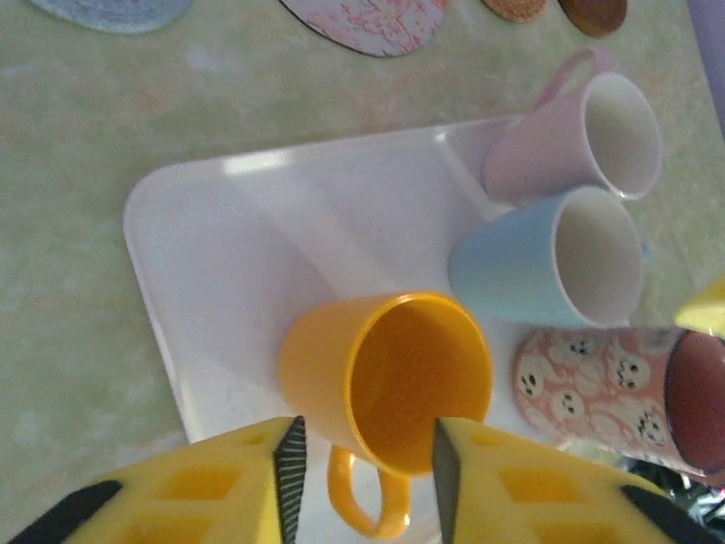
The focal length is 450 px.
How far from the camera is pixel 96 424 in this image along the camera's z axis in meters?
0.221

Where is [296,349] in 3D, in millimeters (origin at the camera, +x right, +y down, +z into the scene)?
(-36, 42, 240)

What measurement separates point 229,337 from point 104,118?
136mm

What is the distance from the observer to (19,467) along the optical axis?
0.206m

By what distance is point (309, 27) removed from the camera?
11.90 inches

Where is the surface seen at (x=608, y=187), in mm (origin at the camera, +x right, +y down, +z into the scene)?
(151, -51, 271)

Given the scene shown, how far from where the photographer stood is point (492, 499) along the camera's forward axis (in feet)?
0.215

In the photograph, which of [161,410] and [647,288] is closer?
[161,410]

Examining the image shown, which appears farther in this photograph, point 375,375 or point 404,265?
point 404,265

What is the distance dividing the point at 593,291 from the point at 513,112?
184 mm

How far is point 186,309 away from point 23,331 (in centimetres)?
7.4

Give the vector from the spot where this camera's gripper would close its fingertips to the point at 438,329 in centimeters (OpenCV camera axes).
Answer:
(3.9, 0.1, 14.0)

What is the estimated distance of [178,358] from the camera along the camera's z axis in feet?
0.782

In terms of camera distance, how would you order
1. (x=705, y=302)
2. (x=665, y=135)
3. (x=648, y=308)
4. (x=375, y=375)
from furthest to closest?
(x=665, y=135) > (x=648, y=308) > (x=375, y=375) > (x=705, y=302)

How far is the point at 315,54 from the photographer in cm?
30.2

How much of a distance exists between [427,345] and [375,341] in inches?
1.72

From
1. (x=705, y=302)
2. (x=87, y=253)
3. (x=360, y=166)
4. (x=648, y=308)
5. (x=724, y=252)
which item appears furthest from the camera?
(x=724, y=252)

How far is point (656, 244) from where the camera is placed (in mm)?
473

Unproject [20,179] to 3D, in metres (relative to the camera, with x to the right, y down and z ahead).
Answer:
(-0.169, -0.045, 0.217)

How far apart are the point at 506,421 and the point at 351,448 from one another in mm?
197

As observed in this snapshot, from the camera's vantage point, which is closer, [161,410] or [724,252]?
[161,410]

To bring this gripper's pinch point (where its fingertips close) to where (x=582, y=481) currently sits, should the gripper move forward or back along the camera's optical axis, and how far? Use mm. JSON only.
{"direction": "back", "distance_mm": 28}

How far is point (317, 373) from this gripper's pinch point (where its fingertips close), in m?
0.115

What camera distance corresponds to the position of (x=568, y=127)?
0.273 meters

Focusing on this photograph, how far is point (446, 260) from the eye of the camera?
33.4 centimetres

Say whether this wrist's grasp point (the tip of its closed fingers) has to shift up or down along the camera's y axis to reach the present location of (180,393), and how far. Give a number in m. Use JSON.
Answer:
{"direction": "down", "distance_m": 0.035}

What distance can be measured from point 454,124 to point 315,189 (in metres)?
0.126
